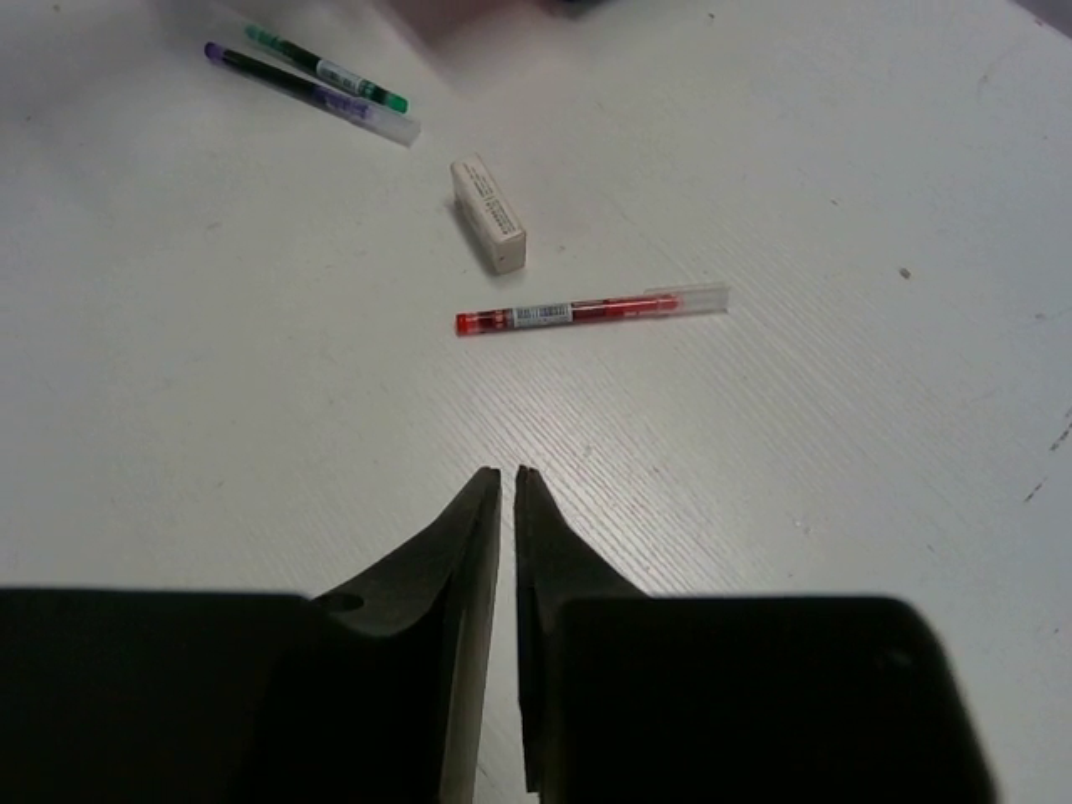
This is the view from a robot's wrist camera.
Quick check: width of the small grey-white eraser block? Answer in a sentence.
The width across the small grey-white eraser block works out to 0.021 m.

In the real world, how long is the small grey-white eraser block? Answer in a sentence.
The true length of the small grey-white eraser block, not its pixel size, is 0.061 m.

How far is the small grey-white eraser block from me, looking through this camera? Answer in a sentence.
The distance between the lens and the small grey-white eraser block is 0.323 m.

